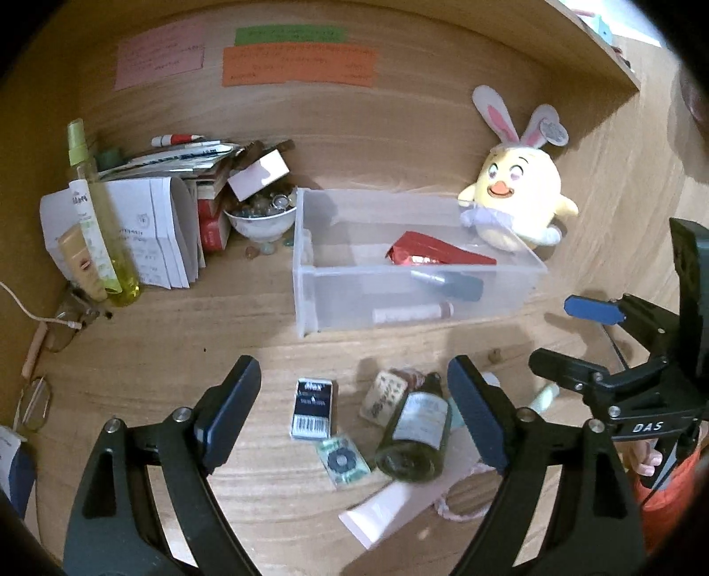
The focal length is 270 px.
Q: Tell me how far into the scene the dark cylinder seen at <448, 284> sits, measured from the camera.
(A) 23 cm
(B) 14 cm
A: (A)
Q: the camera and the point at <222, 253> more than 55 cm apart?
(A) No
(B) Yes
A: (A)
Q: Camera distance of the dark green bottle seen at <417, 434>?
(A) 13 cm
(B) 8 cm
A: (A)
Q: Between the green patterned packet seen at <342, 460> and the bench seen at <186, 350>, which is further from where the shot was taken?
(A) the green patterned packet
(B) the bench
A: (B)
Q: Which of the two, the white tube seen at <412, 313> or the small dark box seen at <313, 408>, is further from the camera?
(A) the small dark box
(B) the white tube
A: (B)
